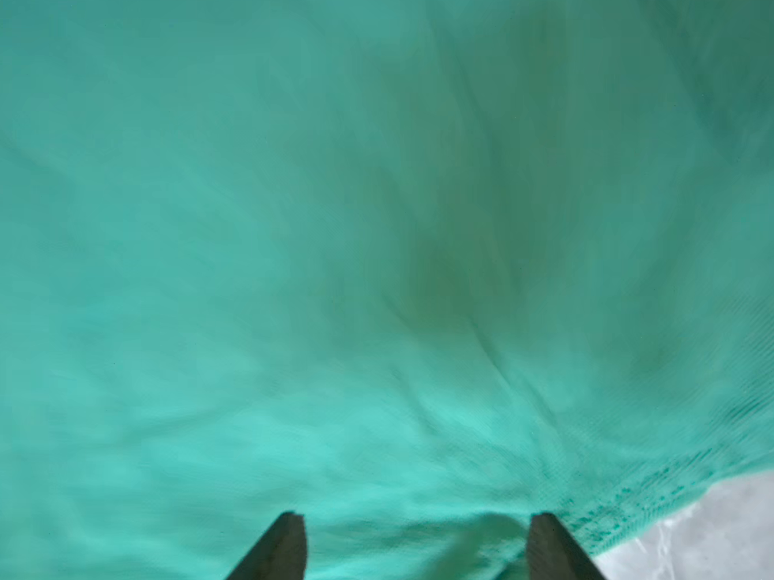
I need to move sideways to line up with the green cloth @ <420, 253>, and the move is 0.005 metres right.
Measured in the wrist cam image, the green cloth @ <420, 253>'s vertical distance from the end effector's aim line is 0.042 metres up.
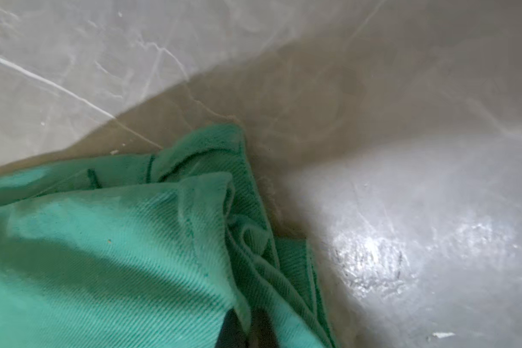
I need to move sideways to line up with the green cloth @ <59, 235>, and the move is 0.103 metres left.
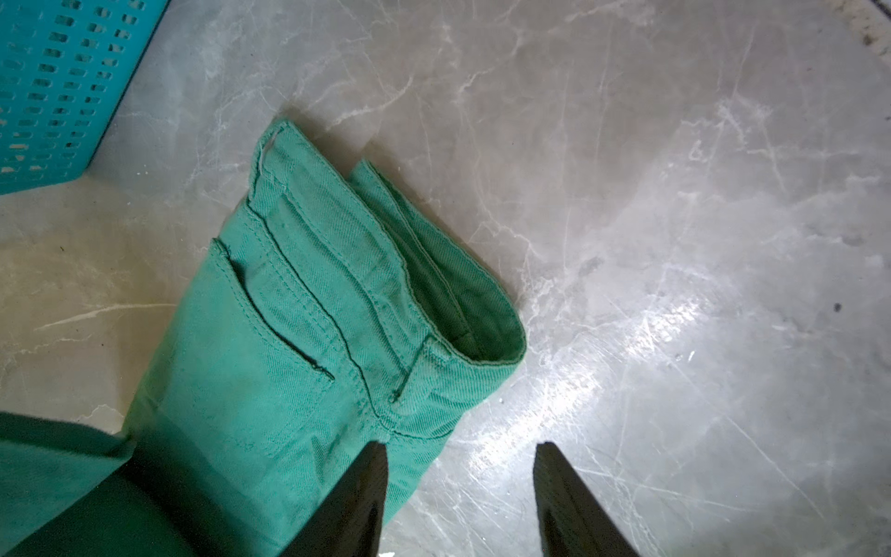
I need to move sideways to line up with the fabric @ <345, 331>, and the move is 0.064 metres left.
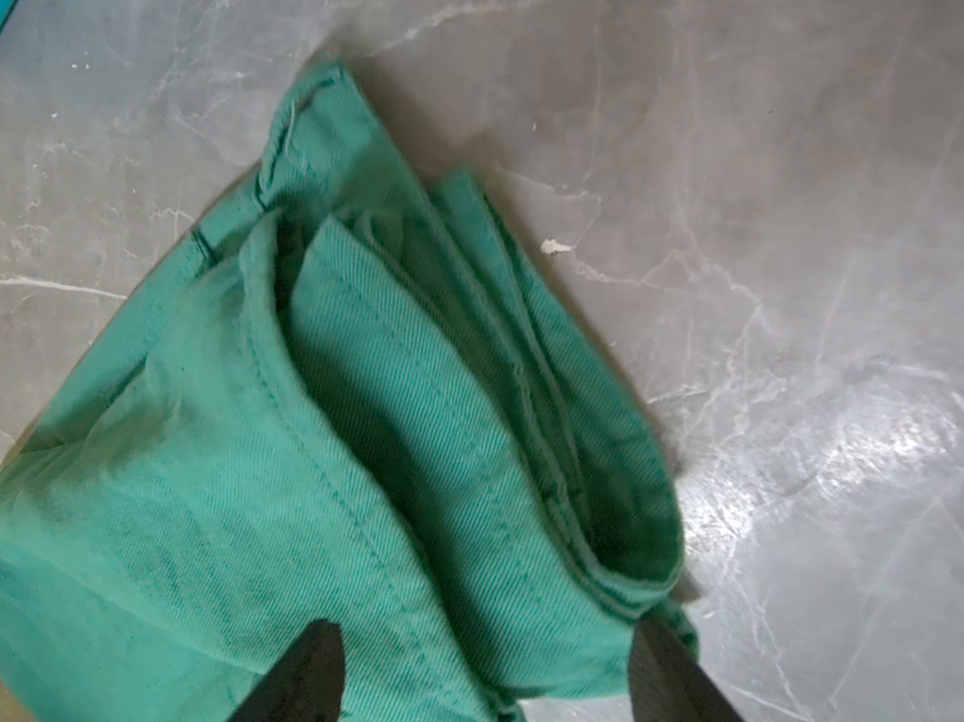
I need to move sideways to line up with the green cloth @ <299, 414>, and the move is 0.053 metres left.
